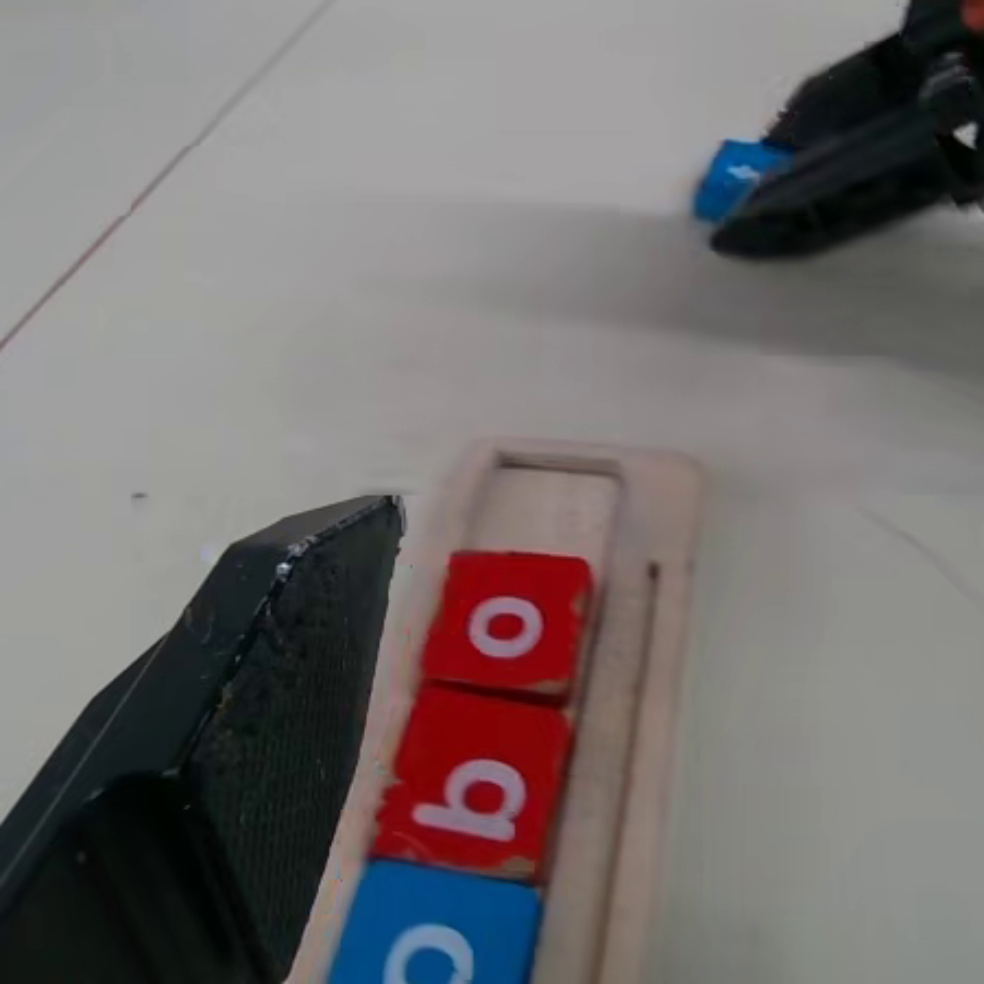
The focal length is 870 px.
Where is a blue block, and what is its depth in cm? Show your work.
Position in the image: (424, 924)
Edge pixels: (348, 922), (537, 922)
Apparent span = 537 - 348 = 189 px
Physical span ≈ 3.2 cm
Distance from the camera = focal length · physical span / apparent span = 870 · 3.2 / 189 = 14.7 cm
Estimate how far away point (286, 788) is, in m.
0.070
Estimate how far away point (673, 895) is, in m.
0.153
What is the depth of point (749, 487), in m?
0.205
